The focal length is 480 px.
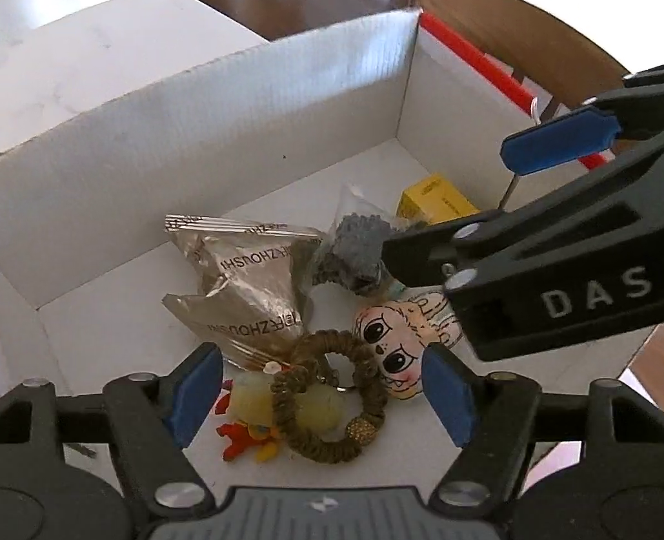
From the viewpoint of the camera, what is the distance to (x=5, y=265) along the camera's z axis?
212 millimetres

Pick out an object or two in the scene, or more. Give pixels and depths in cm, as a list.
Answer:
- yellow box (435, 197): 27.5 cm
- yellow-orange toy (251, 420): 20.3 cm
- brown scrunchie (335, 407): 21.4 cm
- white cardboard box (199, 130): 23.7 cm
- cartoon-face charm (393, 349): 23.3 cm

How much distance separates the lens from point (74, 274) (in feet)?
0.827

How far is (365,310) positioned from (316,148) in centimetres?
11.4

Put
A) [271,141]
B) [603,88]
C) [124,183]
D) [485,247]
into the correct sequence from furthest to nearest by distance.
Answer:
[603,88] → [271,141] → [124,183] → [485,247]

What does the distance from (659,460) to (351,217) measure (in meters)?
0.204

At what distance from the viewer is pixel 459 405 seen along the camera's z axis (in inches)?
4.10

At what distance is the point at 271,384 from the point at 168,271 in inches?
4.44

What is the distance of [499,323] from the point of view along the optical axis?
9.2 cm

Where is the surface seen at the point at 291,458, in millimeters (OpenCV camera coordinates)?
(-19, 94, 226)

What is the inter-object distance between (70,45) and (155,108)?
11.51 inches

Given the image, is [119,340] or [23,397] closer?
[23,397]

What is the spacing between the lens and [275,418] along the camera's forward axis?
0.189 metres

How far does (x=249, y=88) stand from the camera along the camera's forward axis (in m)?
0.235

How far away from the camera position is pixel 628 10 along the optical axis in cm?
125.4

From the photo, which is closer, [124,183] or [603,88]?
[124,183]

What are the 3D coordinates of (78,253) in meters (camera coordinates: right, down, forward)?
(-0.141, -0.007, 0.243)

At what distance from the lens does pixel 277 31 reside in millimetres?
1706
